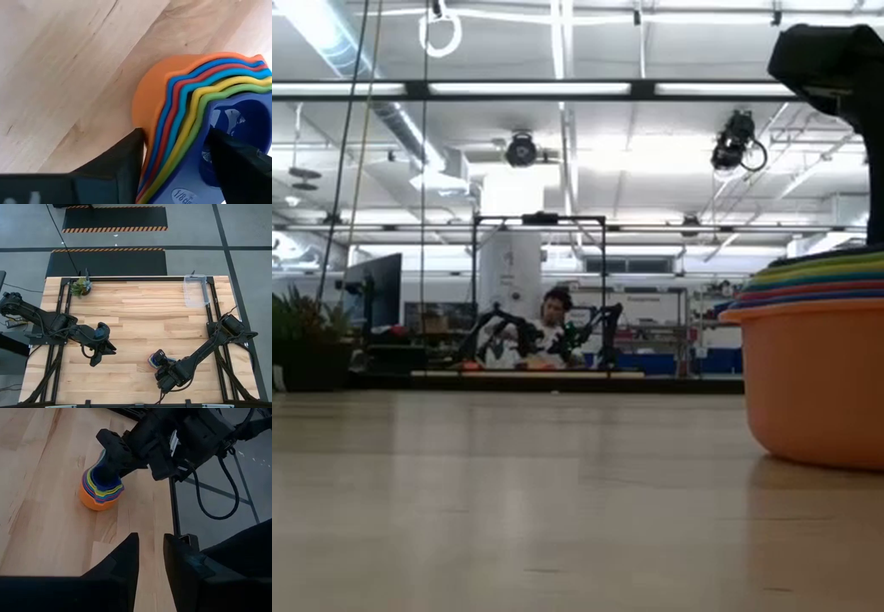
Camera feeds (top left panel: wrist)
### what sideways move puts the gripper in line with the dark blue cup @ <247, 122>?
0.037 m to the right.

